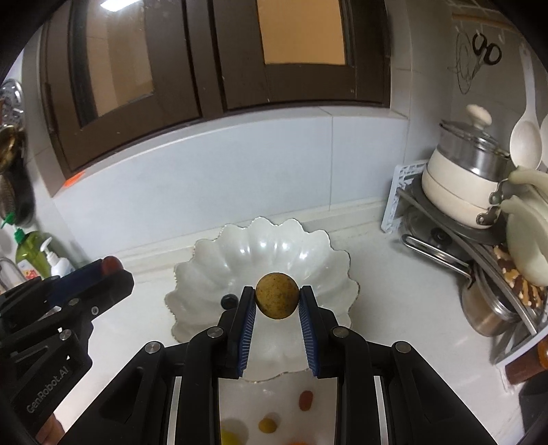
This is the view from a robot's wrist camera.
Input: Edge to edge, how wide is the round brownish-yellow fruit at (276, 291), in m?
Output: Close to 0.024 m.
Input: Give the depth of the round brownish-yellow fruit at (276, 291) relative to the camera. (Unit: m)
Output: Close to 0.112 m.
